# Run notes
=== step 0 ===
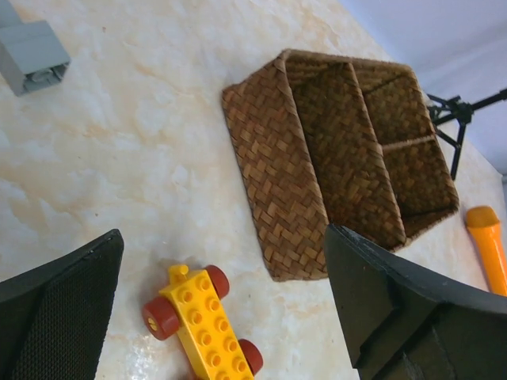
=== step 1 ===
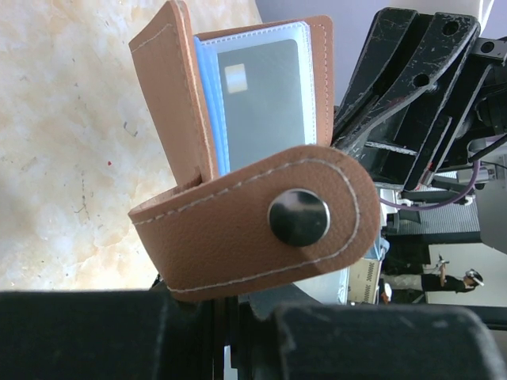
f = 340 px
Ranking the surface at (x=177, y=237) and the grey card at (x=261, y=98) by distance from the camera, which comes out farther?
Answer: The grey card at (x=261, y=98).
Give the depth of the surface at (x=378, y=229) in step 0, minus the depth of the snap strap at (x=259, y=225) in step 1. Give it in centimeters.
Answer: 28.3 cm.
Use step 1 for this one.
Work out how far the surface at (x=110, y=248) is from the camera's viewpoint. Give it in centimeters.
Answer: 24.6 cm.
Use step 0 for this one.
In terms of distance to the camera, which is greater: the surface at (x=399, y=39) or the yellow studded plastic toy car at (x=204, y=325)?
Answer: The surface at (x=399, y=39).
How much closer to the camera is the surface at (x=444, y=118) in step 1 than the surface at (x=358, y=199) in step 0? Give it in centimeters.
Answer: 14.7 cm.
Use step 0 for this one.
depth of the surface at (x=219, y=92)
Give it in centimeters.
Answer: 32.6 cm.
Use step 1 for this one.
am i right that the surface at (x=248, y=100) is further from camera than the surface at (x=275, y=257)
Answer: Yes.
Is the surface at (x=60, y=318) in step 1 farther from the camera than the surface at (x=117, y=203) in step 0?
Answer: No.
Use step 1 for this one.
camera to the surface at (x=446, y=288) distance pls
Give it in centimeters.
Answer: 406.7 cm.
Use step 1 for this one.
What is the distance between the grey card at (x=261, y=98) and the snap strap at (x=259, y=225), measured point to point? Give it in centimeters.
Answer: 8.3 cm.
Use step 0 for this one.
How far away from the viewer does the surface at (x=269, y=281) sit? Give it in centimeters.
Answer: 31.4 cm.
